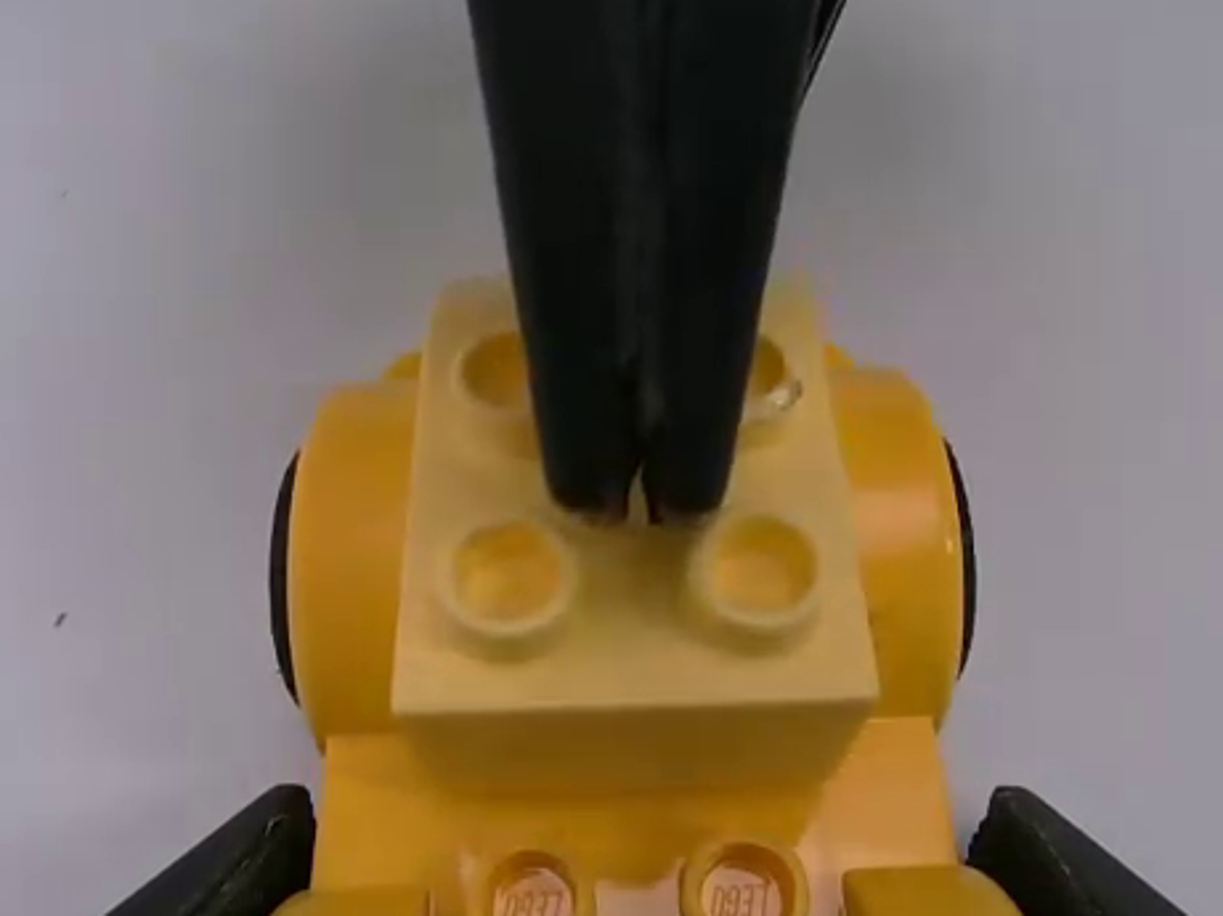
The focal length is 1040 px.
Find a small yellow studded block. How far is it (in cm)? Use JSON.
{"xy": [574, 657], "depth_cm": 6.9}
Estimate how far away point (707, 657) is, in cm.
6.9
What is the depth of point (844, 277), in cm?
13.5
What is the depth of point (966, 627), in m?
0.094
